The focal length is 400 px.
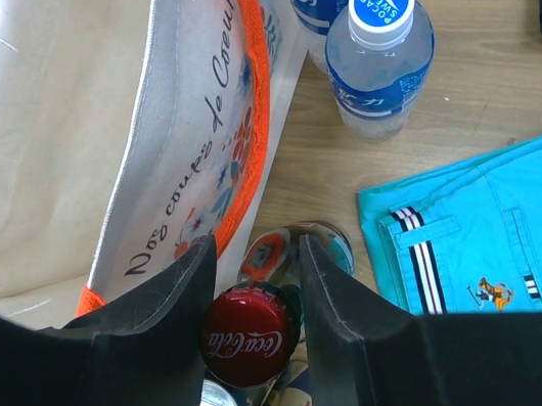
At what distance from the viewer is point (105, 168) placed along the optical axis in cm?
35.2

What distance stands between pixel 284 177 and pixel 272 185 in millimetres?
15

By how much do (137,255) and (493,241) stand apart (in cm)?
27.6

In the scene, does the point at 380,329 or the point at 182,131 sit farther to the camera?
the point at 182,131

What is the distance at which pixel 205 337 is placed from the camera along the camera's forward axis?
0.111 m

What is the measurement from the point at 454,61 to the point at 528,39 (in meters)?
0.064

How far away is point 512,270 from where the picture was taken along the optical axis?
1.067 feet

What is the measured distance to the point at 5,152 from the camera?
25.3 cm

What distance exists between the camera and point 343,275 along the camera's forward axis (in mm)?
103

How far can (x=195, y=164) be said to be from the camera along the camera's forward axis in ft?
0.751

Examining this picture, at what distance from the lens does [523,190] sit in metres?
0.323

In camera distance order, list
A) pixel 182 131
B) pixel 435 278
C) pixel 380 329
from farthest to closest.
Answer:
pixel 435 278, pixel 182 131, pixel 380 329

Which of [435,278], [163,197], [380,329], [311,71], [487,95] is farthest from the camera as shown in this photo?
[311,71]

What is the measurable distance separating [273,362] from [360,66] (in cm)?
16.4

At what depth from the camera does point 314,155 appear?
39.5 centimetres

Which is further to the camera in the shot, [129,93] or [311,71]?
[311,71]

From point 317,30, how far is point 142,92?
181 millimetres

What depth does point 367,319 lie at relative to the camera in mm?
74

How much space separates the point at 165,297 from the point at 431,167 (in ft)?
1.085

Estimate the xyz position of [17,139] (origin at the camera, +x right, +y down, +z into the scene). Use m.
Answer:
(-0.165, -0.041, 0.259)

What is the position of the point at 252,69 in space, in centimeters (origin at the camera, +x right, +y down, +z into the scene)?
(-1.2, -8.6, 25.6)

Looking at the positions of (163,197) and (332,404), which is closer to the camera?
(332,404)

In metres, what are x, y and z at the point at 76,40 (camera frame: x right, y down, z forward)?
(-0.139, -0.116, 0.282)
